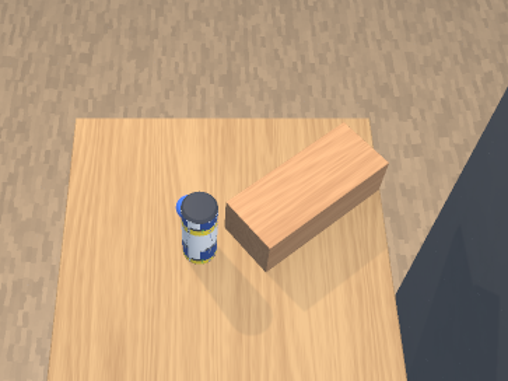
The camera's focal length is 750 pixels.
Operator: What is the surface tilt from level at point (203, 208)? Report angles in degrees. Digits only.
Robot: 0
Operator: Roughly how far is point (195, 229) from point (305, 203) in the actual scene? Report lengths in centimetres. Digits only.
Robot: 17.9
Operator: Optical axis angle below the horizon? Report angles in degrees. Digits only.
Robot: 58
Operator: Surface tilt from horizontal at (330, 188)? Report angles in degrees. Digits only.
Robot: 0
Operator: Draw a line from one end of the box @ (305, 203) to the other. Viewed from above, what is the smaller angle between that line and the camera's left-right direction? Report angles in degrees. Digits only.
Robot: 40
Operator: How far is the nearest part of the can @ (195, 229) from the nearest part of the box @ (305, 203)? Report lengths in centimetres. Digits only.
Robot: 2.9
